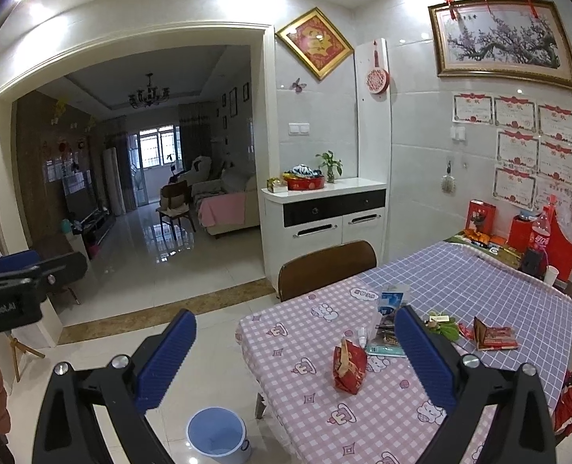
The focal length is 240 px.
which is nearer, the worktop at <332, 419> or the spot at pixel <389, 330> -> worktop at <332, 419>
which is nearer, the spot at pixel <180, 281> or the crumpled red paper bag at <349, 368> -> crumpled red paper bag at <349, 368>
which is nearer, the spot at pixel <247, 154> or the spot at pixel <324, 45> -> spot at pixel <324, 45>
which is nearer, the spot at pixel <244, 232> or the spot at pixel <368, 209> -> spot at pixel <368, 209>
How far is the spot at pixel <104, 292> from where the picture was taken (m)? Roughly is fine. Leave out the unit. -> 2.0
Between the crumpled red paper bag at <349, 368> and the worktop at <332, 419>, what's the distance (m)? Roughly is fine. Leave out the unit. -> 0.1
